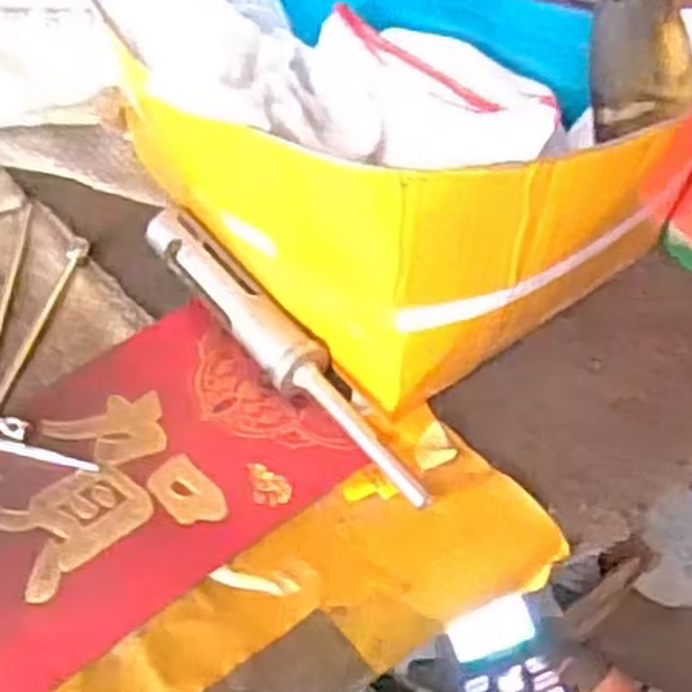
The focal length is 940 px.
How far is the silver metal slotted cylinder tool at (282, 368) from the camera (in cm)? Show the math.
Opposite edges: (152, 219), (430, 499)
True span across the line of sight ~ 12.5 cm
Apparent span = sqrt((430 - 152)**2 + (499 - 219)**2) = 395 px
Distance from the camera = focal length * true span / apparent span = 940 * 12.5 / 395 = 29.7 cm
